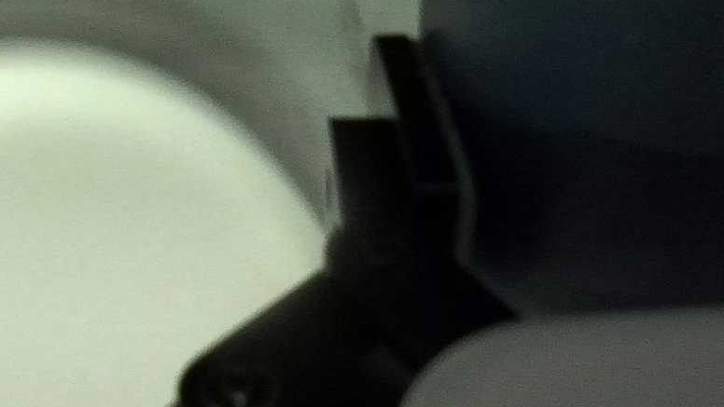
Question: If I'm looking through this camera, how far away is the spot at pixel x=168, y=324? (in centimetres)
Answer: I'd say 33.5 centimetres.

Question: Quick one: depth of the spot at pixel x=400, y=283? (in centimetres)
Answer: Approximately 11.0 centimetres.

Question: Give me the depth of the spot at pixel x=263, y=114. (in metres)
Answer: Its depth is about 0.346 metres.

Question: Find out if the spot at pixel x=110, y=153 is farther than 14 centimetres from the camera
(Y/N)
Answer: Y

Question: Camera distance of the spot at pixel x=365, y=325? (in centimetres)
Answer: Roughly 10.9 centimetres from the viewpoint.

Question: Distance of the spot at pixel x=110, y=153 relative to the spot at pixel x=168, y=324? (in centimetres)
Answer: Estimated: 6.2 centimetres.

